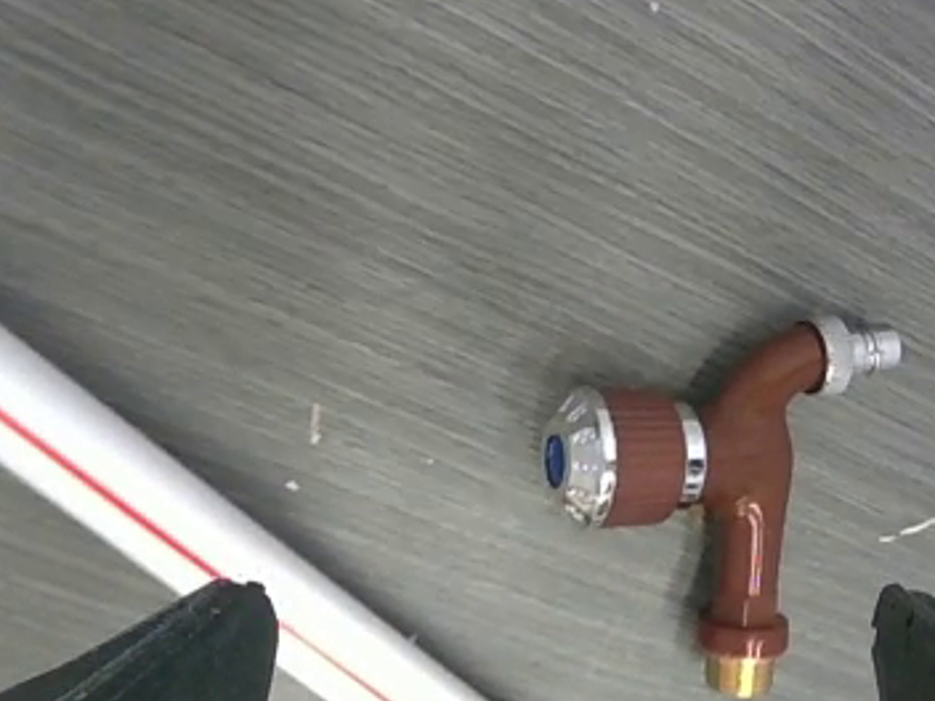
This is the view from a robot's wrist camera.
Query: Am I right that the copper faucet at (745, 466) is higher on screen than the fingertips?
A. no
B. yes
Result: B.
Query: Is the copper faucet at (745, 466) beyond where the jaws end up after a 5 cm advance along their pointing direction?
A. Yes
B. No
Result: A.
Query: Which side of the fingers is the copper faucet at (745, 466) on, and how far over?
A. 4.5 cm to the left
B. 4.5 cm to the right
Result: B.
